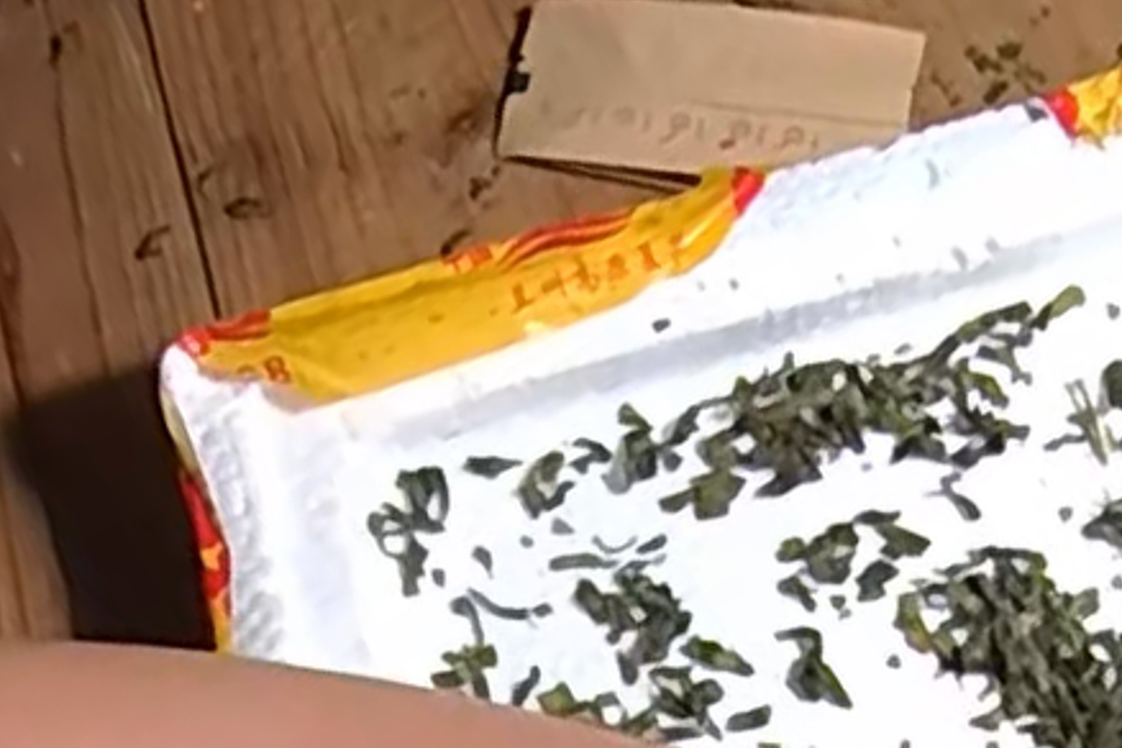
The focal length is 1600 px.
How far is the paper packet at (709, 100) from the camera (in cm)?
42.8
